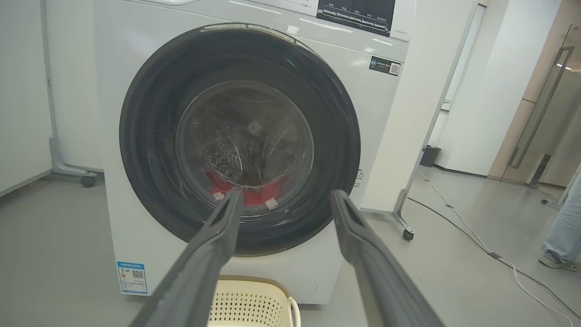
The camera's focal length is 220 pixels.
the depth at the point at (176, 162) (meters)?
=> 0.48m.
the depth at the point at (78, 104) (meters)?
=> 0.94m.
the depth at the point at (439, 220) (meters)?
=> 1.48m.
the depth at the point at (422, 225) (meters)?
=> 1.38m.
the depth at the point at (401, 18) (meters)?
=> 0.40m.
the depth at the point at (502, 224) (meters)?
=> 1.62m.
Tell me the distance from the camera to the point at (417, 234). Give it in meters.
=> 1.25m.
